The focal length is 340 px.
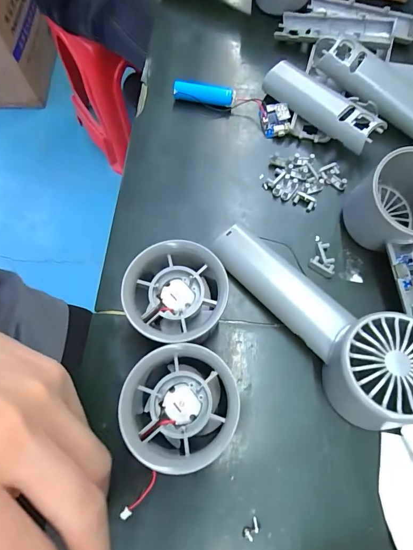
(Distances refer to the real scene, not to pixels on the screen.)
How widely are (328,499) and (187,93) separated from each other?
31.0cm

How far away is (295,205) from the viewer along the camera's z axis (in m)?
0.261

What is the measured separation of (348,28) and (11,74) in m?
1.146

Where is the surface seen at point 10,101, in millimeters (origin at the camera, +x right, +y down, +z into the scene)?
(-657, -593, 1162)

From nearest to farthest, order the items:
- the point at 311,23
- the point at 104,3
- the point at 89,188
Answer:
the point at 311,23 → the point at 104,3 → the point at 89,188

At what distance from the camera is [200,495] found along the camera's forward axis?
199 millimetres

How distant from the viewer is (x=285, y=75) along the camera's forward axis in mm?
276

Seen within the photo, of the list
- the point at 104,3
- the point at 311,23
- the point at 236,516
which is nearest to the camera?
the point at 236,516

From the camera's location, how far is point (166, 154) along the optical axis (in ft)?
0.922

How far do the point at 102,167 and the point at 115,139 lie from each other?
286 mm

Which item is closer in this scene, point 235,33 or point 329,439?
point 329,439

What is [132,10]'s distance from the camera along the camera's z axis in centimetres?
56.8

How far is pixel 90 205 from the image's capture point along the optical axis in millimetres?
1276

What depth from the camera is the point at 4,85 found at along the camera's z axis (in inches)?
43.63

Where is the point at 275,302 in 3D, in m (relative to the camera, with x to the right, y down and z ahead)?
(0.045, 0.017, 0.213)

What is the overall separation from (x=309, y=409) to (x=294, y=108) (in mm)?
233

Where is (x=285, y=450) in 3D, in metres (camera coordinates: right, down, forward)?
(0.049, 0.105, 0.203)

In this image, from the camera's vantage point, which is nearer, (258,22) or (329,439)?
(329,439)

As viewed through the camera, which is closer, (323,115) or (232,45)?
(323,115)

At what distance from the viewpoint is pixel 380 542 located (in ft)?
0.616

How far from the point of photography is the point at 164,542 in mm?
192

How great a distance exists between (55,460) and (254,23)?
1.329 feet

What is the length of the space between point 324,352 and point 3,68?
1292 mm
